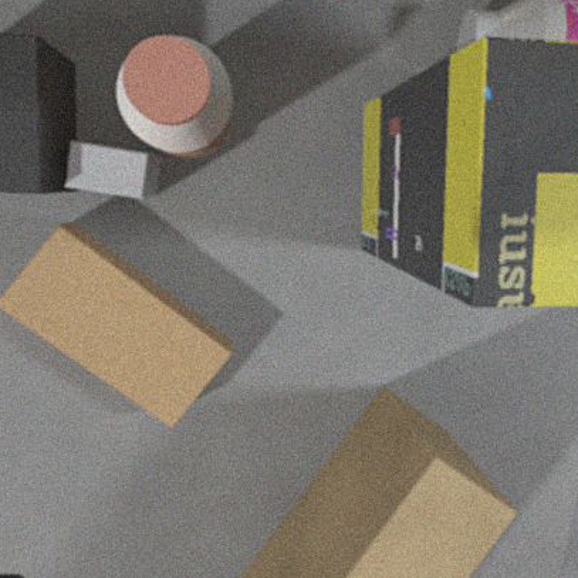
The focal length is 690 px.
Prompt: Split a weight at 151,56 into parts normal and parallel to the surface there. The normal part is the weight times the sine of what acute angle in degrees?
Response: 90

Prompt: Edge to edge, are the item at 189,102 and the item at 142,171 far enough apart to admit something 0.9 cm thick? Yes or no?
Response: no

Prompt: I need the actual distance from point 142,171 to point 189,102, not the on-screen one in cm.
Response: 8.1

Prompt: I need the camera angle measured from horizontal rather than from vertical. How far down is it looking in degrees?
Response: 80

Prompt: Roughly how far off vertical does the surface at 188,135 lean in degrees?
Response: 21

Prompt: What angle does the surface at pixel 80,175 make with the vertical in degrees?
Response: 90

